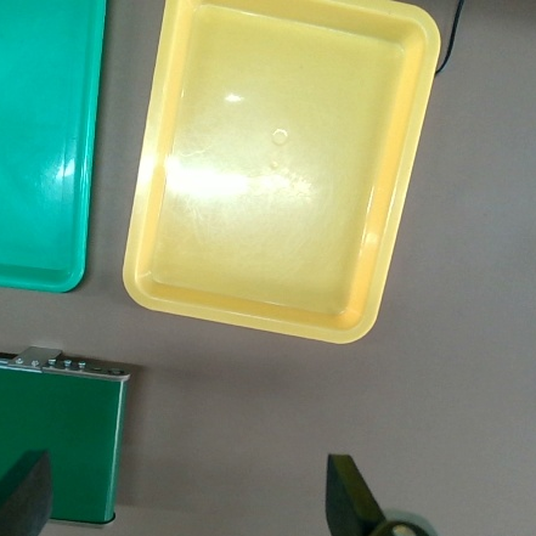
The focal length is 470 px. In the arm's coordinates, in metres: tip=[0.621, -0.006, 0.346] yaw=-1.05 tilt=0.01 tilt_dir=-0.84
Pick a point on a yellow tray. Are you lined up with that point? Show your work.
Yellow tray: pixel (287, 109)
Going straight down, the gripper lands at: (206, 316)
Offset right in the image: about 0.085 m
Offset up in the image: about 0.209 m
Image right, in the arm's axes = (cos(yaw), sin(yaw)) = (cos(-1.05), sin(-1.05)) = (0.498, -0.867)
Image up, in the arm's axes = (-sin(yaw), cos(yaw)) = (0.867, 0.498)
Move = offset right * image right + offset up * image up = 0.085 * (0.498, -0.867) + 0.209 * (0.867, 0.498) = (0.224, 0.030) m
Goal = tip + move = (0.621, -0.006) + (0.224, 0.030) = (0.845, 0.024) m
Distance to move = sqrt(0.224^2 + 0.030^2) = 0.226 m
Lined up (within 0.02 m)? 0.226 >= 0.02, so no
